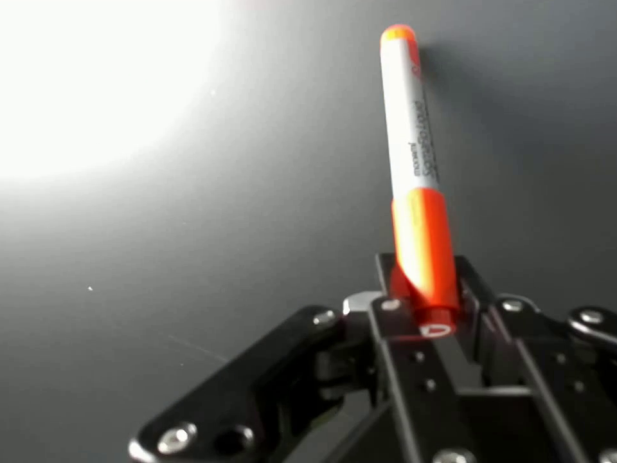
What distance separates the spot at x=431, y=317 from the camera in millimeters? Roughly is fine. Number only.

142

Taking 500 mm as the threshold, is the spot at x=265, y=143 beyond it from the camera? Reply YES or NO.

NO

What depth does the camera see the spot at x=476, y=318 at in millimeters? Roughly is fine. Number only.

132

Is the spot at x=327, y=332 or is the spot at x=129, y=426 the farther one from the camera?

spot at x=129, y=426

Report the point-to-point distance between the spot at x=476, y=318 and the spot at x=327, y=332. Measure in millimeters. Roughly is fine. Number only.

47

